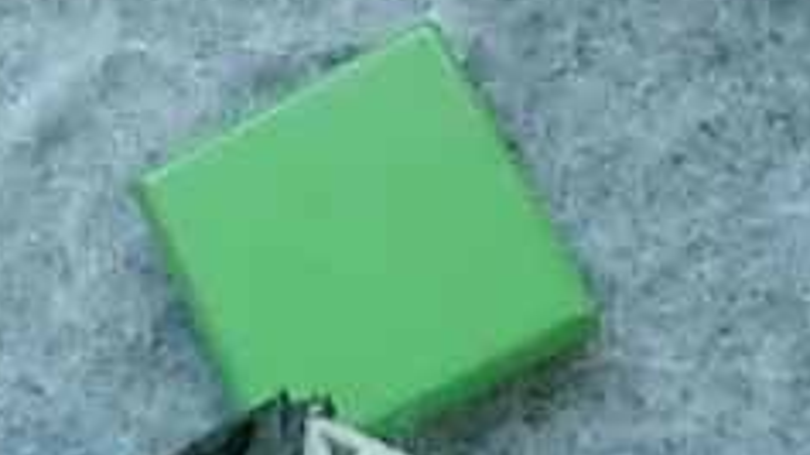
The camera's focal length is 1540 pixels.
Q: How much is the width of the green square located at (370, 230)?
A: The green square located at (370, 230): about 3.5 cm.
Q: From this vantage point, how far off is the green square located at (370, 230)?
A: Somewhere near 15.1 cm.
